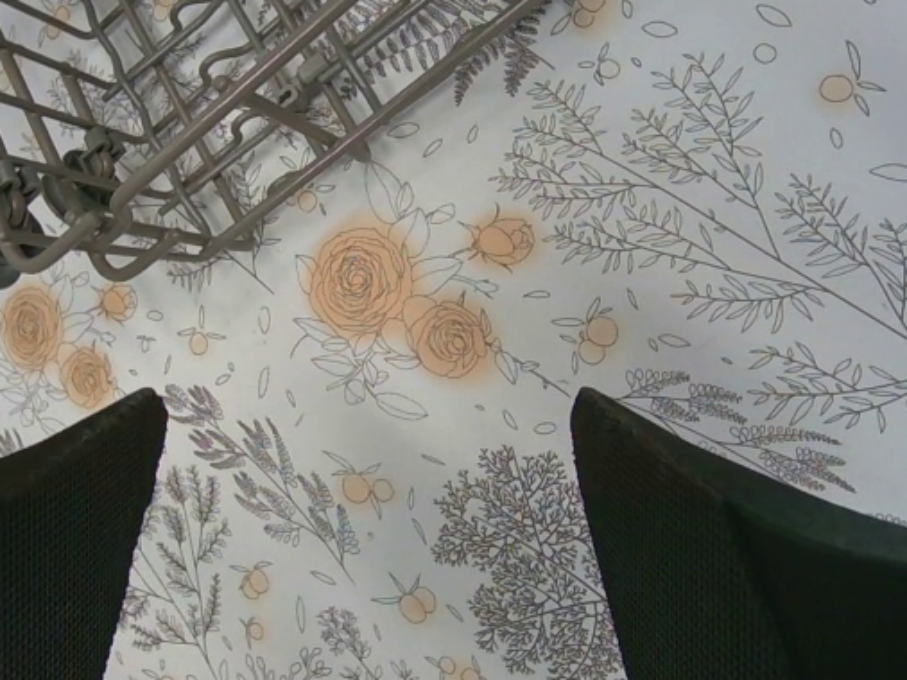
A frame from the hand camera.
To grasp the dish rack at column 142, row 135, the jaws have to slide left.
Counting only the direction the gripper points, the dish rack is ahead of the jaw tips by six inches.
